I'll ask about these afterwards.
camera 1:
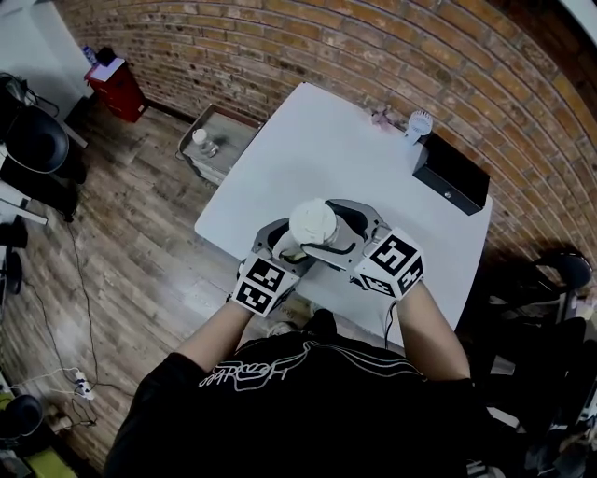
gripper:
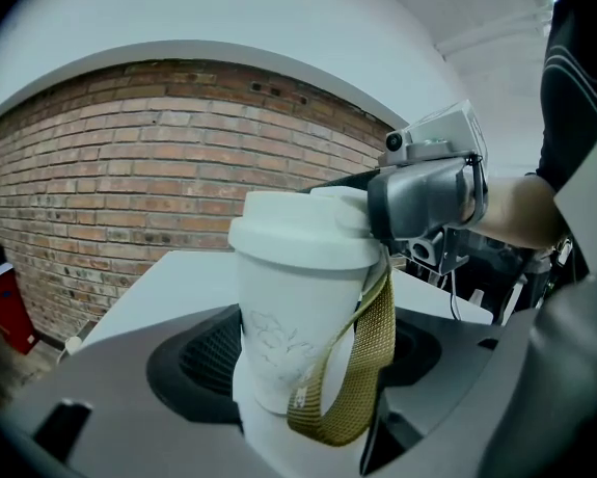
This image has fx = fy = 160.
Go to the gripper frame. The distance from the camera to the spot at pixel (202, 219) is 471 mm.
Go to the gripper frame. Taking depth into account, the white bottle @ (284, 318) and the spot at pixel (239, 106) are 640 mm apart.
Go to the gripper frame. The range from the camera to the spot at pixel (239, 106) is 419 mm.
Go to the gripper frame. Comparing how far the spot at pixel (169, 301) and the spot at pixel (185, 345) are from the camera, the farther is the spot at pixel (169, 301).
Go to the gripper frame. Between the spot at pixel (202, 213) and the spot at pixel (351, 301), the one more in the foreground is the spot at pixel (351, 301).
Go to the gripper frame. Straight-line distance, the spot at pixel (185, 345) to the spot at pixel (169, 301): 289 mm.
